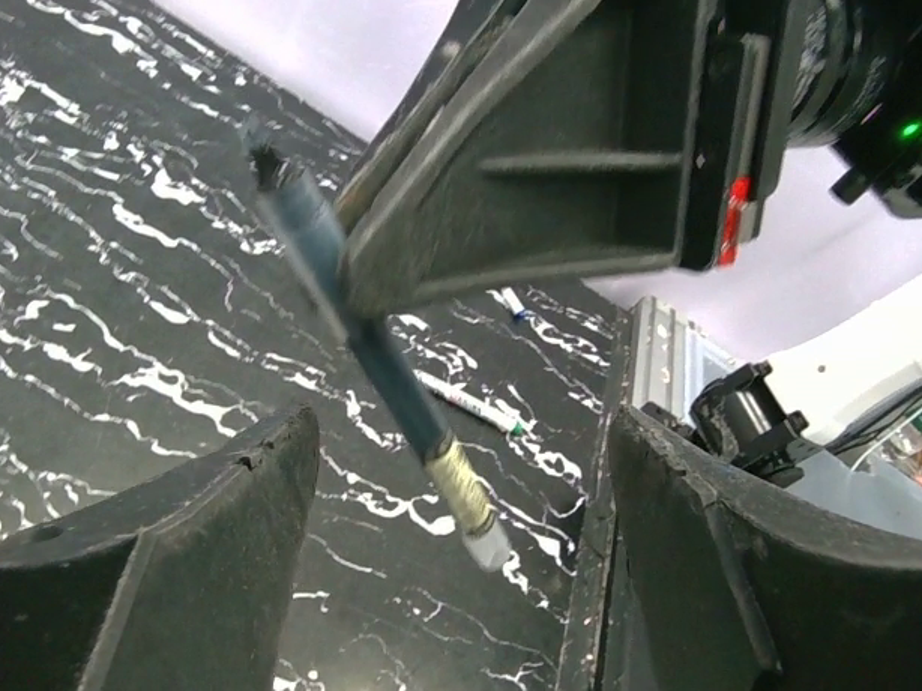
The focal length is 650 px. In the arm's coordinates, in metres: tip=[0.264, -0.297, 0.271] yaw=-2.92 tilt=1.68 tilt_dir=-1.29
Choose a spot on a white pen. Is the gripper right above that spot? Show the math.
White pen: at (503, 421)
Going straight down, the gripper lands: below the image
Offset right in the image ≈ 0.167 m
Offset up in the image ≈ 0.241 m
Image right, in the arm's axes = (cos(yaw), sin(yaw)) = (cos(-2.92), sin(-2.92)) = (-0.976, -0.220)
Image up, in the arm's axes = (-sin(yaw), cos(yaw)) = (0.220, -0.976)
Move = offset right × image right + offset up × image up = 0.167 × (-0.976, -0.220) + 0.241 × (0.220, -0.976) = (-0.110, -0.272) m
Target = tip + move = (0.264, -0.297) + (-0.110, -0.272) = (0.154, -0.569) m
Length of the move = √((-0.110)² + (-0.272)²) = 0.293 m
Lined up (within 0.02 m)? 0.293 ≥ 0.02, so no
